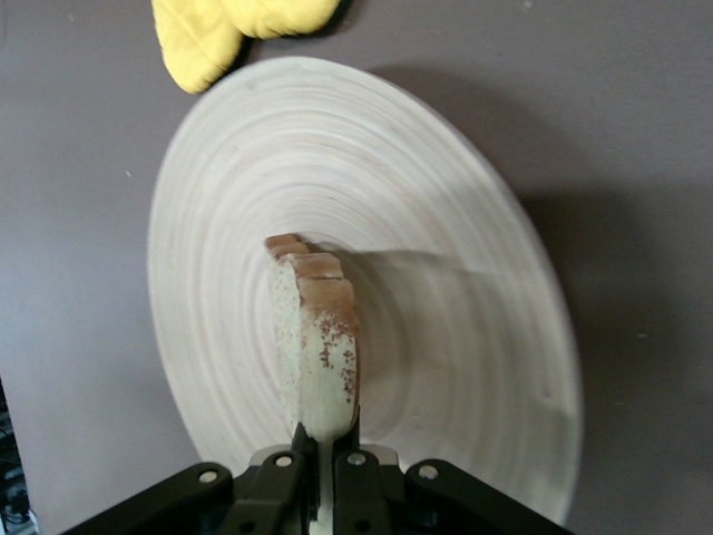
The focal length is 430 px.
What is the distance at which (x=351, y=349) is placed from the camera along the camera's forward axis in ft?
0.412

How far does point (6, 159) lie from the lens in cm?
69.1

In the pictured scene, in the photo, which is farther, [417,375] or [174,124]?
[174,124]

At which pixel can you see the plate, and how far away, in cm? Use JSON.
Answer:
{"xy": [446, 313], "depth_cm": 19.4}

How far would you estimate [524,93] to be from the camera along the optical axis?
0.579ft

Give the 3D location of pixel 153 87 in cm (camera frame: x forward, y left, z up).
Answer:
(35.9, 17.3, 15.3)

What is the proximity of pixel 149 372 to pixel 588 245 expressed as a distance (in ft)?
1.492

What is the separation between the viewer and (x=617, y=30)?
153 millimetres

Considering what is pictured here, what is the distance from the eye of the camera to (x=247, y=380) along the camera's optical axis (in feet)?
1.014

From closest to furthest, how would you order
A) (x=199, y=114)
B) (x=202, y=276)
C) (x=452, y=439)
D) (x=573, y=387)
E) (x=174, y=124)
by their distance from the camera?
(x=573, y=387) < (x=452, y=439) < (x=199, y=114) < (x=202, y=276) < (x=174, y=124)

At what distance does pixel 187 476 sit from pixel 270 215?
17.0 cm

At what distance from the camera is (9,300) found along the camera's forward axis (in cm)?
85.4

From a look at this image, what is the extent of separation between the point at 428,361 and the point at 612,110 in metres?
0.132

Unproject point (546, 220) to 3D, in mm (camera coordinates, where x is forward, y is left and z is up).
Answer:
(180, -78, 21)

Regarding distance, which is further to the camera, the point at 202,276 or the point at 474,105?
the point at 202,276

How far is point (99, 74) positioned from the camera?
0.419 metres

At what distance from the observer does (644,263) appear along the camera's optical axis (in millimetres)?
160

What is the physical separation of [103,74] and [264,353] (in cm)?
32.9

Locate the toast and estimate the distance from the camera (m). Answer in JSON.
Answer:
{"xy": [316, 334], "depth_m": 0.124}
